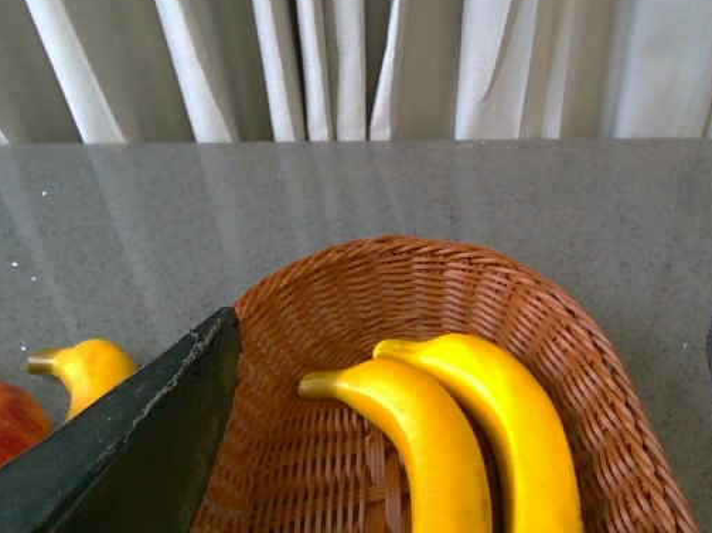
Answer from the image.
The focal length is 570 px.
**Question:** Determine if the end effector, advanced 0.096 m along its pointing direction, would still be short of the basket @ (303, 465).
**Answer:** yes

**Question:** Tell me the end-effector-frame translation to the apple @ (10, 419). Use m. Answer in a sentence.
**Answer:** Reaching the apple @ (10, 419) means the fingers travel 0.223 m left, 0.172 m down and 0.116 m forward.

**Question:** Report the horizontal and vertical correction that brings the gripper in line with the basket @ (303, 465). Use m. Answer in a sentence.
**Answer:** In its own frame, the gripper should go toward the basket @ (303, 465) by 0.078 m left and 0.218 m down.

